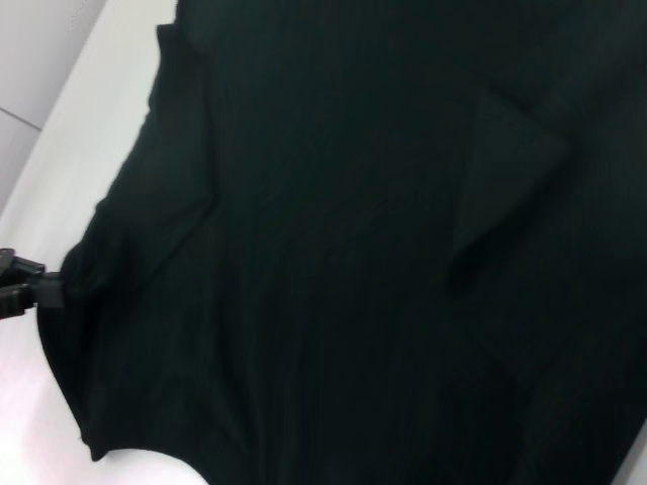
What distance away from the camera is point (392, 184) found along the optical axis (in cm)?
31.2

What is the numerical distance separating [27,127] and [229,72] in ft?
1.520

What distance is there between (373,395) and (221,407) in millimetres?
106

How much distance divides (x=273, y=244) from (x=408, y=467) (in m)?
0.159

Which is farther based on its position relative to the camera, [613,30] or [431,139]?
[431,139]

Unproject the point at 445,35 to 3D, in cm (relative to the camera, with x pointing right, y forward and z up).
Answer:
(6.1, 32.7, 11.1)

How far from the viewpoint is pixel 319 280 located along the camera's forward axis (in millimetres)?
322

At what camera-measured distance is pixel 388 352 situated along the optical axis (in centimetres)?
27.4

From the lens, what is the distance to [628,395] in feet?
0.672

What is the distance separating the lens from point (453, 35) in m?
0.323

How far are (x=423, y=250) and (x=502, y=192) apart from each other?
0.044m

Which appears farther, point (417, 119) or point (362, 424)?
point (417, 119)

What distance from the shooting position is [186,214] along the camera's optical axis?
435mm

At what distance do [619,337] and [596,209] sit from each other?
50 millimetres

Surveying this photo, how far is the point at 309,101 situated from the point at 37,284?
9.22 inches

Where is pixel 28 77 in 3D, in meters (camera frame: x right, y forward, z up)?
(-0.388, 0.797, 0.215)

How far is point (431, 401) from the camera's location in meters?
0.251

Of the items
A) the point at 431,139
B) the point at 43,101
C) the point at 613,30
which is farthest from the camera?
the point at 43,101

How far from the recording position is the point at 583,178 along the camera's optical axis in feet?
0.791

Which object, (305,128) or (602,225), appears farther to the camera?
(305,128)

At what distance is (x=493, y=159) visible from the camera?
274 mm

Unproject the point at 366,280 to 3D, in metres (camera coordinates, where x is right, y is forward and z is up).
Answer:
(0.018, 0.299, -0.018)

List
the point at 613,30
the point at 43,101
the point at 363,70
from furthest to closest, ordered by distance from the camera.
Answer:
1. the point at 43,101
2. the point at 363,70
3. the point at 613,30
